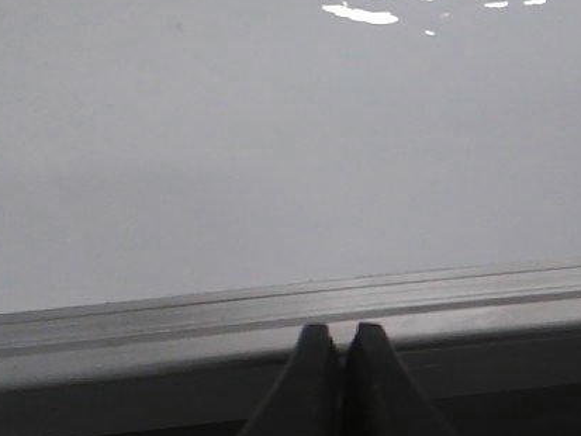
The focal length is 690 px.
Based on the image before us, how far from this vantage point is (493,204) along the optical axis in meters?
0.196

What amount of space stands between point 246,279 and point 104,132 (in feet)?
0.189

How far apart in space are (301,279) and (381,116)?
5.2 cm

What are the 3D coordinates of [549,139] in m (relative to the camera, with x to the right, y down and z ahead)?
(0.076, -0.023, 0.198)

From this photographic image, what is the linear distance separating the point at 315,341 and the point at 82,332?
96mm

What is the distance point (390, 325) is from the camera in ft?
0.588

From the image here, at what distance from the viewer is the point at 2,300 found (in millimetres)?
195

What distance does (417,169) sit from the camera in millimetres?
197

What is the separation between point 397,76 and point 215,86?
5.3 centimetres

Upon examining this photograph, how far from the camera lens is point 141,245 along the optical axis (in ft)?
0.645

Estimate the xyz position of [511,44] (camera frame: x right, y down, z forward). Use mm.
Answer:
(66, -52, 201)

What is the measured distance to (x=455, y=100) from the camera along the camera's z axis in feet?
0.655

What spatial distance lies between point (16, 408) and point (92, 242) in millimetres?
45

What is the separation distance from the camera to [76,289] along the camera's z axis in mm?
195

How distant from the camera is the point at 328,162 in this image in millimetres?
198

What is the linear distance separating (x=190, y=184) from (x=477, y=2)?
0.332 ft

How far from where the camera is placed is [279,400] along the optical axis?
0.088 meters

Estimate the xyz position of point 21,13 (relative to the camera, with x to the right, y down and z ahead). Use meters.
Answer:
(-0.076, -0.059, 0.202)
